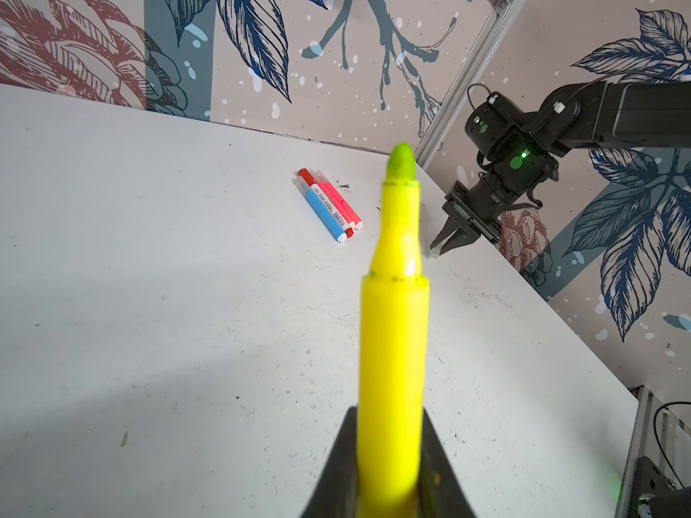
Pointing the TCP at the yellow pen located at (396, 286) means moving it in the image up.
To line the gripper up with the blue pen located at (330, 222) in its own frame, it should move 3.0 in to the left and 2.7 in down.
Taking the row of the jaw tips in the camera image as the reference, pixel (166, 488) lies below it.
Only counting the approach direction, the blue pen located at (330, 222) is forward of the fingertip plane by 13.6 in.
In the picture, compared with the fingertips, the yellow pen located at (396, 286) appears higher.
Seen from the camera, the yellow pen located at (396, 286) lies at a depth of 2.4 in.
